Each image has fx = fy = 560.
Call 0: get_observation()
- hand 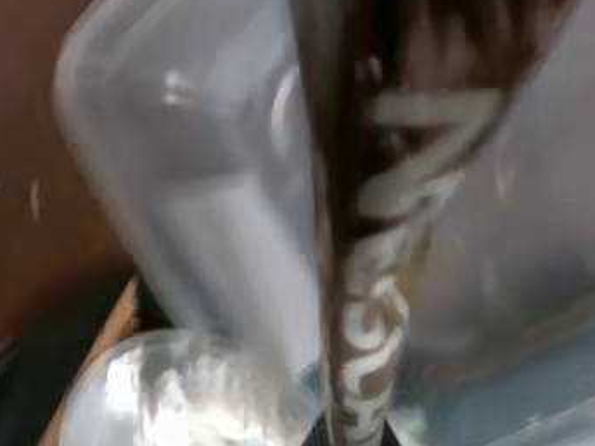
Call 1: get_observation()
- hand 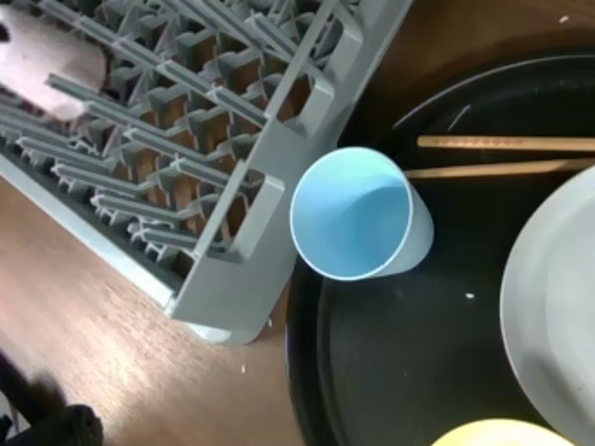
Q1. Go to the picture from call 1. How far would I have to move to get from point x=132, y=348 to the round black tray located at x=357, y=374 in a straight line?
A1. 21.2 cm.

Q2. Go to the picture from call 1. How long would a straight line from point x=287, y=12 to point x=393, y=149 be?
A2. 15.0 cm.

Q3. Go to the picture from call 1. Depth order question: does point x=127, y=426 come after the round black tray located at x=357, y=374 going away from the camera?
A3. Yes.

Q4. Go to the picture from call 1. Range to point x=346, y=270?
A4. 33.1 cm.

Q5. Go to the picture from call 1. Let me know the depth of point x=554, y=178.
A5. 35.0 cm.

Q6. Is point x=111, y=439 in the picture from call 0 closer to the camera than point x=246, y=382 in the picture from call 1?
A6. Yes.

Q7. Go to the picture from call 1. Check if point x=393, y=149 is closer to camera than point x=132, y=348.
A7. Yes.

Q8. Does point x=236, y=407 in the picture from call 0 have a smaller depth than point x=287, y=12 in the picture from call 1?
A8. Yes.

